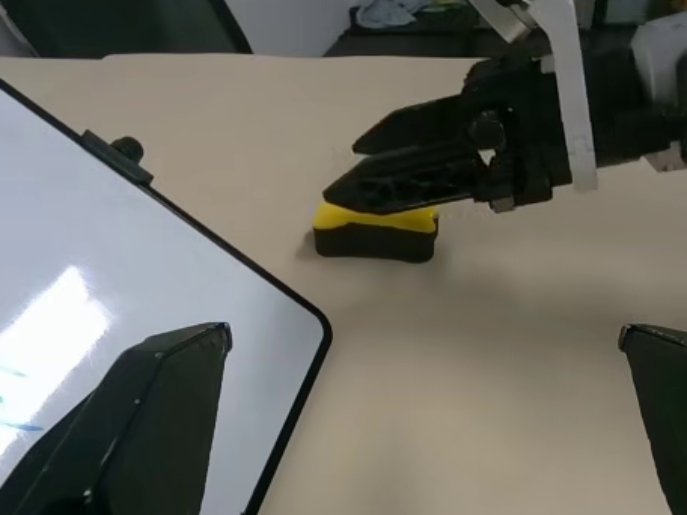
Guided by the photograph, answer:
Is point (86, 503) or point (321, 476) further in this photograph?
point (321, 476)

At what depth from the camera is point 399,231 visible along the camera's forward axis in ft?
1.070

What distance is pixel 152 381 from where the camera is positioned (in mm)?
70

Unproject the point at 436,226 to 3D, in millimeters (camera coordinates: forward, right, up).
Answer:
(329, 51, 17)

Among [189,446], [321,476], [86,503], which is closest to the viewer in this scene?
[86,503]

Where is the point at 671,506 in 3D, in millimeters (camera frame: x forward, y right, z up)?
(80, 47, -36)

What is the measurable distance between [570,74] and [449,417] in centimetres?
14.7

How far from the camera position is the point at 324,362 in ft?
0.930

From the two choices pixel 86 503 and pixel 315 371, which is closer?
pixel 86 503

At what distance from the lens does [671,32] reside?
0.232m

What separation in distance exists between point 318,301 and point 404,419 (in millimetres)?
89

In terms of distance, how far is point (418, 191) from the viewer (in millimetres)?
283

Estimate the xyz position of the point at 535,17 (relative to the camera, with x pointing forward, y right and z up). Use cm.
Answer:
(21.1, 6.8, 8.5)

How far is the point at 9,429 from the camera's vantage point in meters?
0.170

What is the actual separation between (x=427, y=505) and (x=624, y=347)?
0.473 ft

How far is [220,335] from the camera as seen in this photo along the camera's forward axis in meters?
0.101

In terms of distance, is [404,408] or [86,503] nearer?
[86,503]

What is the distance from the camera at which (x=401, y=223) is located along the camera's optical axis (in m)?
0.326

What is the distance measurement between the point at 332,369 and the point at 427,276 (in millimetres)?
86

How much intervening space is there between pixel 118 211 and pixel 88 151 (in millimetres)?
29

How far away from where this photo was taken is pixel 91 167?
0.796 ft

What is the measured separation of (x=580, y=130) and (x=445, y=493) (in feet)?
0.496

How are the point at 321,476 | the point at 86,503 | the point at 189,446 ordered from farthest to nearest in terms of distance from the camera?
1. the point at 321,476
2. the point at 189,446
3. the point at 86,503
